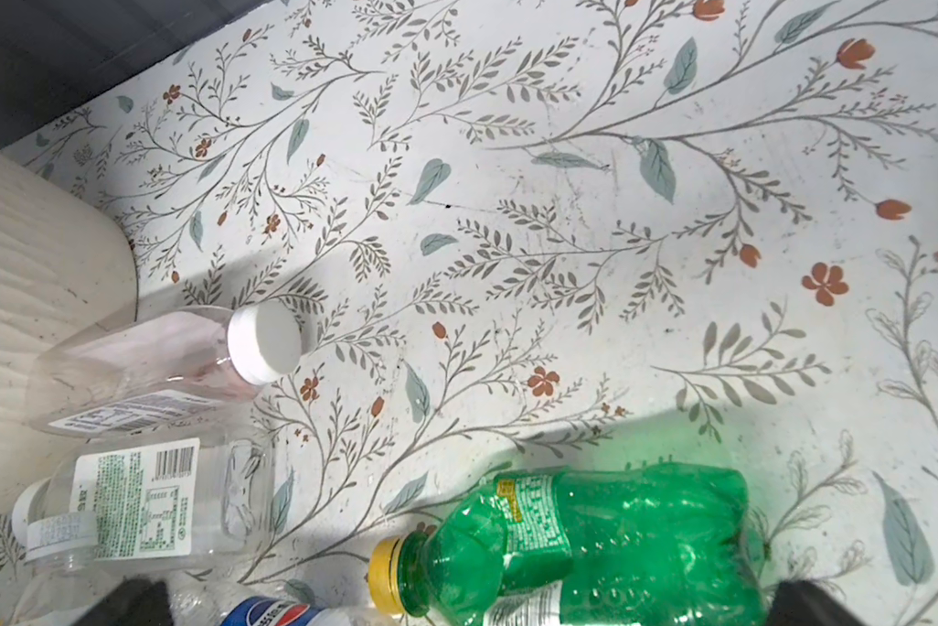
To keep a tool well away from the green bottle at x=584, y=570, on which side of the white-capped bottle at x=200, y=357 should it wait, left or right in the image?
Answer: Left.
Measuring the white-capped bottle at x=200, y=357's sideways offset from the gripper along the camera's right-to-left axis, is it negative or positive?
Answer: Positive.
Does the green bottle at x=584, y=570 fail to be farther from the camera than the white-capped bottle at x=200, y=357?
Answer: Yes.
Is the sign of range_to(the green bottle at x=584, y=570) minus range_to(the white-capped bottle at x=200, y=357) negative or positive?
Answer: Negative.
